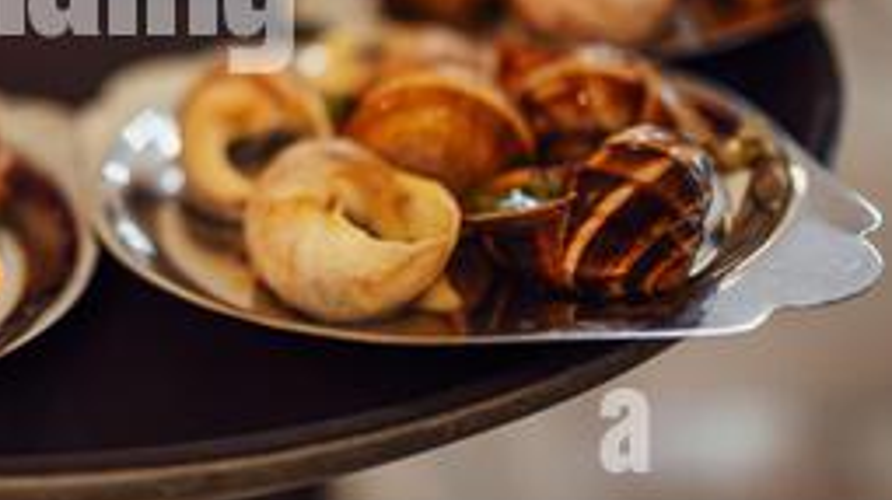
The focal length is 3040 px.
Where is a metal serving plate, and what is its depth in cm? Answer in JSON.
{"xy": [729, 281], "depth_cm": 54.5}
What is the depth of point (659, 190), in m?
0.544
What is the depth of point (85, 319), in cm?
58.1
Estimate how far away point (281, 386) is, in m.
0.557
